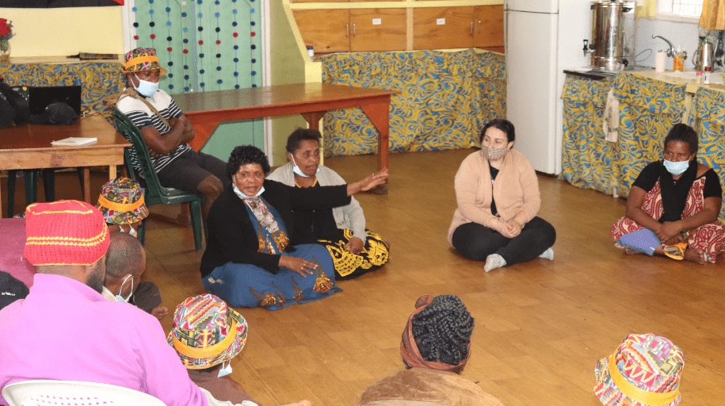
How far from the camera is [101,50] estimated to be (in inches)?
268

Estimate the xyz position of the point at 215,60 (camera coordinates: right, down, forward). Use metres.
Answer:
(-1.28, -1.24, 7.06)

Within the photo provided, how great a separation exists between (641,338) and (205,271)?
2.66 meters

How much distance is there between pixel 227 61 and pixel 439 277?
144 inches

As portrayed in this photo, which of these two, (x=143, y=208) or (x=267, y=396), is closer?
(x=267, y=396)

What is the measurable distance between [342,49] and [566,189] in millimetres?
2420

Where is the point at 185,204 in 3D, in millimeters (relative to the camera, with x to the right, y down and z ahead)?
(-1214, 14, 5587)

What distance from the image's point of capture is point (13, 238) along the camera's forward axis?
282cm

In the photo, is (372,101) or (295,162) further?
(372,101)

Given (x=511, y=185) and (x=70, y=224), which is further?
(x=511, y=185)

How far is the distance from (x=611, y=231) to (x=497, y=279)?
107 cm

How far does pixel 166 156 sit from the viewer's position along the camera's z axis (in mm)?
4684

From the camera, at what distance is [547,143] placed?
6.39 m

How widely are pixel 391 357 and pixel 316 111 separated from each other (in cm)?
283

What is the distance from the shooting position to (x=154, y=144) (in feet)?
14.7

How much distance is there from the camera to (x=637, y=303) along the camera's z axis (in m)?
3.83

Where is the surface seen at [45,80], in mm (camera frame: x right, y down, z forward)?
(-2441, -943, 6241)

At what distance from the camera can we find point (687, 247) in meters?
4.47

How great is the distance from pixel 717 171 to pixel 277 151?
12.2 ft

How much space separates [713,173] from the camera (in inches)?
177

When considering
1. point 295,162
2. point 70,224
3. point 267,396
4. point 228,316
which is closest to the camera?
point 70,224

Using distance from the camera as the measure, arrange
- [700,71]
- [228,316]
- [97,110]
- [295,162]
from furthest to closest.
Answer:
[97,110] → [700,71] → [295,162] → [228,316]

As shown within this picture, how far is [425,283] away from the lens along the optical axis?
4.15 m
